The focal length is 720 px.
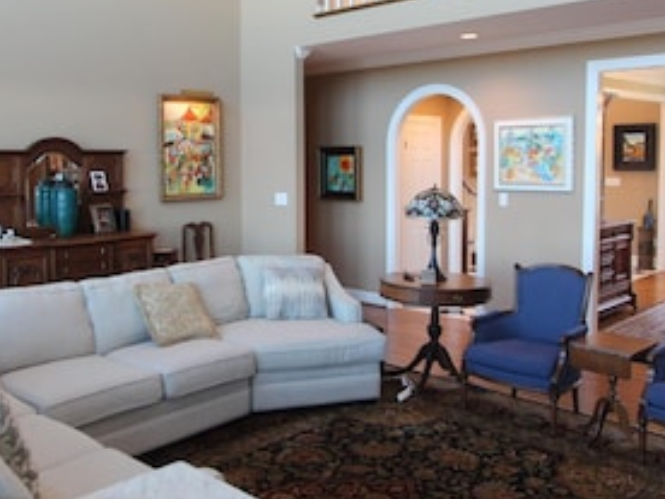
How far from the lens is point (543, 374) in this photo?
411 cm

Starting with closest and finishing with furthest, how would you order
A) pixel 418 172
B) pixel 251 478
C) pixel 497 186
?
pixel 251 478, pixel 497 186, pixel 418 172

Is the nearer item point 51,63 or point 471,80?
point 51,63

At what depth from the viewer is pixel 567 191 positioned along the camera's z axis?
635 cm

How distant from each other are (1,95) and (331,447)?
3740mm

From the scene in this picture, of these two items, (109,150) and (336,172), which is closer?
(109,150)

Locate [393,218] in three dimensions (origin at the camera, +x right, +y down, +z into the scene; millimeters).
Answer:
(633, -350, 7688)

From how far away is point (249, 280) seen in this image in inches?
192

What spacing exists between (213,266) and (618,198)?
6744mm

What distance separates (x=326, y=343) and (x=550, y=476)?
1.44m

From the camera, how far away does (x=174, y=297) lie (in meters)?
4.28

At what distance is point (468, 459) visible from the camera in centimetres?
383

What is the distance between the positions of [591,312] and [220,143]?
12.1 feet

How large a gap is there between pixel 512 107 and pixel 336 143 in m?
2.16

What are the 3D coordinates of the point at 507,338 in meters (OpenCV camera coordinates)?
(1.11, 0.56, 4.74)

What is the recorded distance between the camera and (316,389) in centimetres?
447

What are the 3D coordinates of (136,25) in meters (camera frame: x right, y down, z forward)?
(-1.76, -2.01, 6.19)

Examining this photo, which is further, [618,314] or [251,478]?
[618,314]

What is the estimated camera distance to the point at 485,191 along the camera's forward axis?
22.6 feet

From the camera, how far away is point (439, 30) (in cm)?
558

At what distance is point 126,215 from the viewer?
6220 mm

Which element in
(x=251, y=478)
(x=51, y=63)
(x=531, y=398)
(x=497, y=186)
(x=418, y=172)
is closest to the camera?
(x=251, y=478)

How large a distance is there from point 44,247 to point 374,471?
10.4 feet
